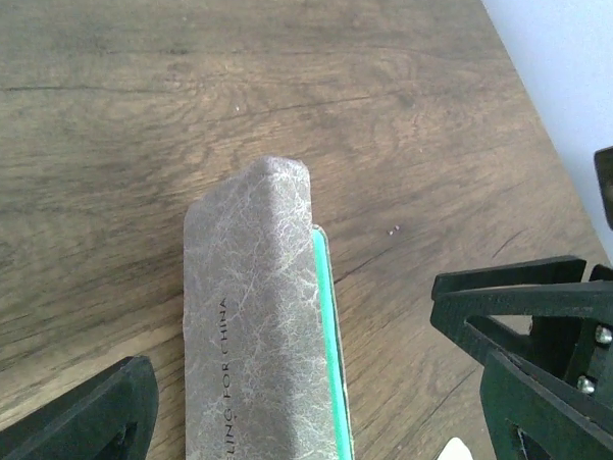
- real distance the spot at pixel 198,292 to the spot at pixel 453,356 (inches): 7.8
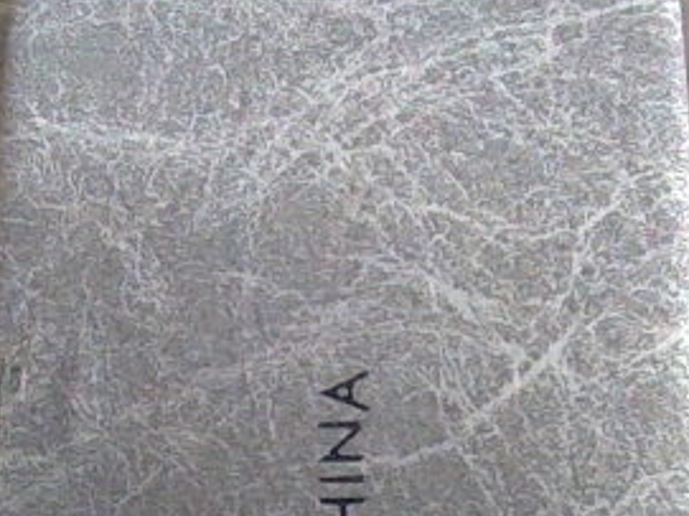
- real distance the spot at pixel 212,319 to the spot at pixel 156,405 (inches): 0.4
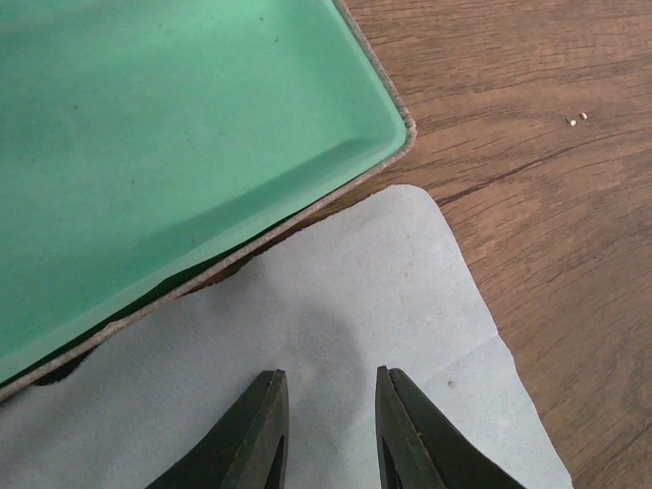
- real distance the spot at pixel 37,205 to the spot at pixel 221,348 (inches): 2.0
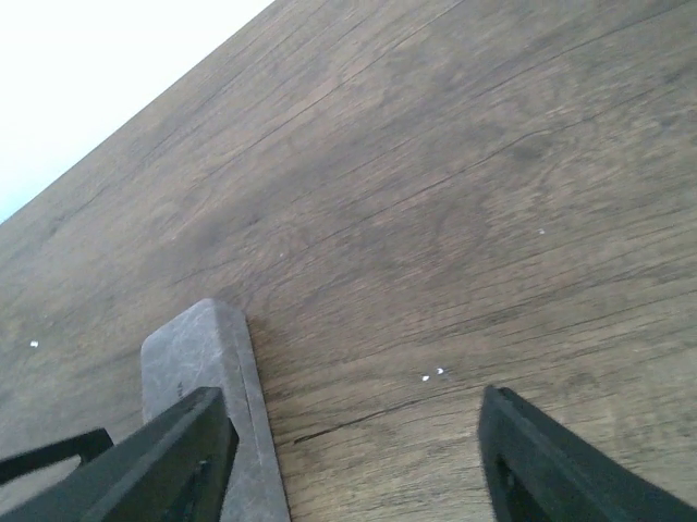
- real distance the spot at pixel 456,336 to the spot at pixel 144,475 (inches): 6.5
